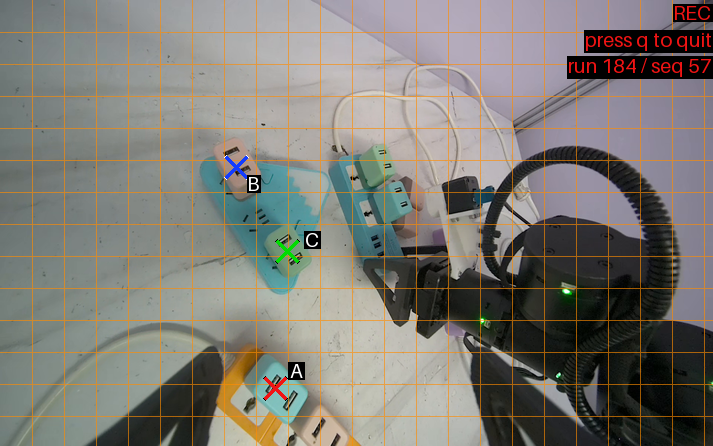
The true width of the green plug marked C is 2.9cm.
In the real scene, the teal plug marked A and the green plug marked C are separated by 9.7cm, point to point.
